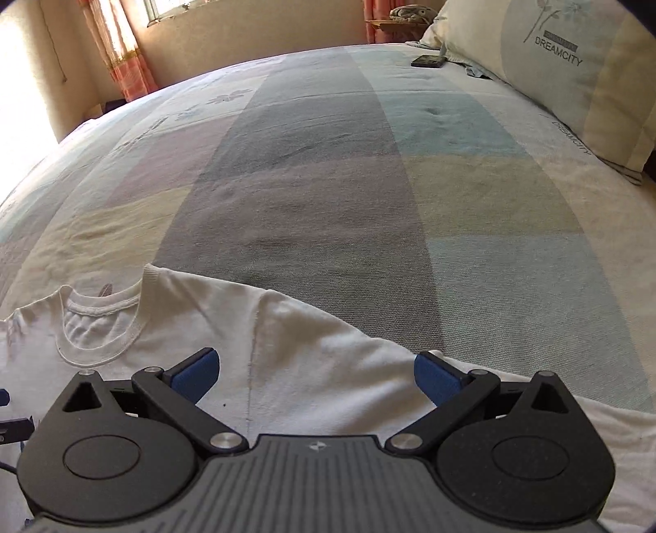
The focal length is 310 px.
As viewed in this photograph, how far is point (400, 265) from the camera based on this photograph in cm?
21.6

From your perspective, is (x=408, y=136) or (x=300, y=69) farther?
(x=300, y=69)

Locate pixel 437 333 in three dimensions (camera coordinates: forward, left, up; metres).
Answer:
(0.180, -0.075, -0.032)

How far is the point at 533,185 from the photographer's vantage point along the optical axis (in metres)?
0.251

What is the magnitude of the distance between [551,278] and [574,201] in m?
0.129

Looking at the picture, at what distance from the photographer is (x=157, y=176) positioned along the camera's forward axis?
37.6 cm

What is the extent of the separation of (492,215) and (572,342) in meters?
0.129

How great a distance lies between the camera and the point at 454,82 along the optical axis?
48.4 centimetres

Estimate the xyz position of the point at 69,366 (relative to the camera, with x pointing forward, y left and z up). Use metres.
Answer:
(0.203, 0.226, -0.077)

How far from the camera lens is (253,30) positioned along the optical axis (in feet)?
5.013

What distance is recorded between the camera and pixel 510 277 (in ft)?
0.637

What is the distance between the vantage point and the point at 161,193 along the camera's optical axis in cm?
34.1

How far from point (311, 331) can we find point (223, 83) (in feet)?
2.902

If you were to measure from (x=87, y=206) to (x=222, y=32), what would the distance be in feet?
6.566

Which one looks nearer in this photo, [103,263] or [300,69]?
[103,263]

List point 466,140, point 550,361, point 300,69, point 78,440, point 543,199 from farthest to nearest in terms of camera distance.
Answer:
point 300,69
point 466,140
point 543,199
point 550,361
point 78,440

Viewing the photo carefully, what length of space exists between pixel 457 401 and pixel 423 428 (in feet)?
0.054

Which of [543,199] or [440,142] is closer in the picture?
[543,199]

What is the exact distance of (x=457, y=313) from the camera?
186 millimetres

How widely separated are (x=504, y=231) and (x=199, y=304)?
9.88 inches

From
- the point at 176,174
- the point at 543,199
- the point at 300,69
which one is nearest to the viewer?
the point at 543,199

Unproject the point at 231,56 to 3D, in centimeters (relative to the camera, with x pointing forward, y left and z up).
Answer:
(166.8, 60.9, 159.4)

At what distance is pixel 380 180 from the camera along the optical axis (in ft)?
0.917
